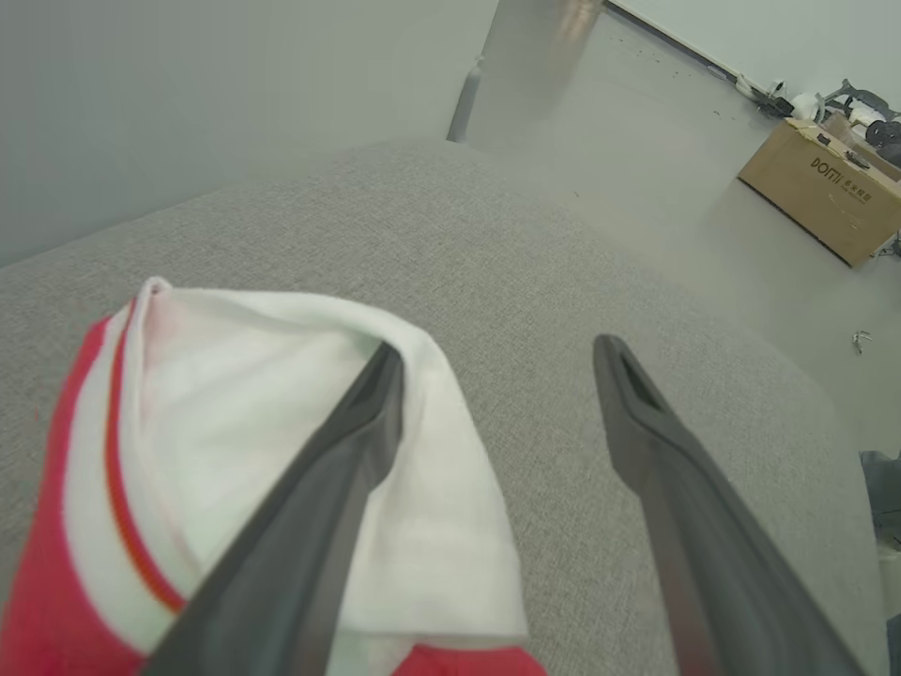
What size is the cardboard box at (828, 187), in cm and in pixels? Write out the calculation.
True size ≈ 52.2 cm
Edges: (767, 140), (891, 236)
Size in pixels = √((891 − 767)² + (236 − 140)²) = 157 px
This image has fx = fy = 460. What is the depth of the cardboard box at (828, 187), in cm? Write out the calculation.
Depth = focal length × true size ÷ size in pixels = 460 × 52.2 ÷ 157 = 152.9 cm
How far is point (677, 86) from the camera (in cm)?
238.1
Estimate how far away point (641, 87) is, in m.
2.132
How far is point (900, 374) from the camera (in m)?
1.260
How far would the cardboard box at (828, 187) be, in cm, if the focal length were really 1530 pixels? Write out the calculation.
Depth = focal length × true size ÷ size in pixels = 1530 × 52.2 ÷ 157 = 508.7 cm
